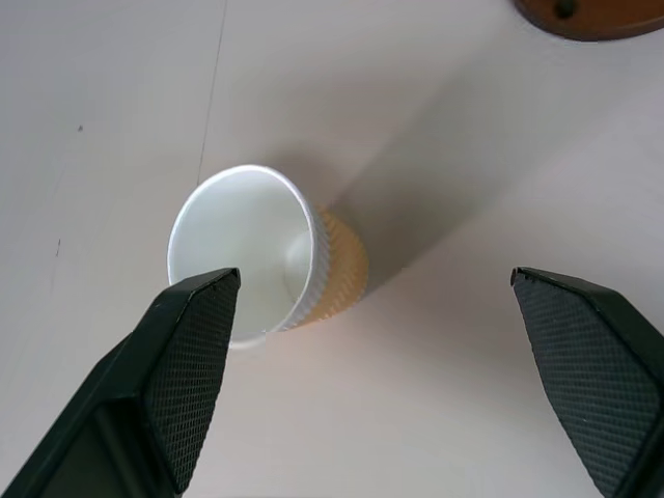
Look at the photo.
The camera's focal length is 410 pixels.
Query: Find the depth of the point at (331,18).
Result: roughly 0.257 m
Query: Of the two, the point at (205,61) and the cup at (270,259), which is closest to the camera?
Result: the cup at (270,259)
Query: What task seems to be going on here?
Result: Probably picking up or releasing a cup.
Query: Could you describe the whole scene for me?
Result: A cup with a white rim and interior and a tan, textured lower part stands on a pale surface, casting a soft shadow towards the upper right. Two dark gripper fingers with textured pads reach in from the lower left and right. Part of a glossy brown object shows at the top right corner.
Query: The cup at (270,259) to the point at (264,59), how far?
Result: roughly 0.146 m
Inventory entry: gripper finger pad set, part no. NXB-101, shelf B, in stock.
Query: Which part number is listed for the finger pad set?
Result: NXB-101
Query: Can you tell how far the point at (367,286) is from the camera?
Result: roughly 0.237 m
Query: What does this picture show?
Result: It shows a white and tan cup on a pale surface, with two dark gripper fingers in the foreground.
